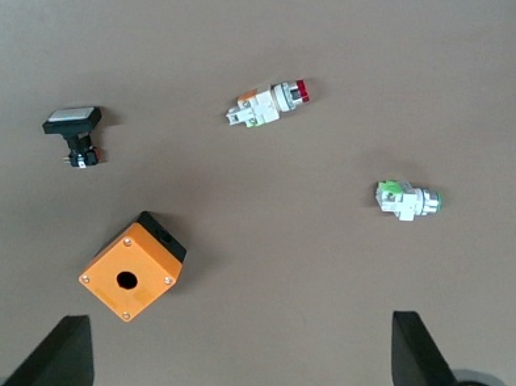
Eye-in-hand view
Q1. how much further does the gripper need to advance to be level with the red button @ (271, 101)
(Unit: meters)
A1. For the fingertips to be even with the red button @ (271, 101), the arm must advance 0.343m.

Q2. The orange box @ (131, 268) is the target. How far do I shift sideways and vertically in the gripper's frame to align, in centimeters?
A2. The sideways and vertical offset from the gripper's axis to the orange box @ (131, 268) is 14.0cm to the left and 10.8cm down.

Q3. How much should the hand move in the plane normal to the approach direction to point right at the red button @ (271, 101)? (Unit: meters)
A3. The sideways and vertical offset from the gripper's axis to the red button @ (271, 101) is 0.004m to the right and 0.063m up.

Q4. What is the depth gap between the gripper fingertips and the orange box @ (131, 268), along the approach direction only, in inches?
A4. Counting only the direction the gripper points, the orange box @ (131, 268) is ahead of the jaw tips by 13.8in.

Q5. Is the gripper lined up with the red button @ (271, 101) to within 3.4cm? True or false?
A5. False.

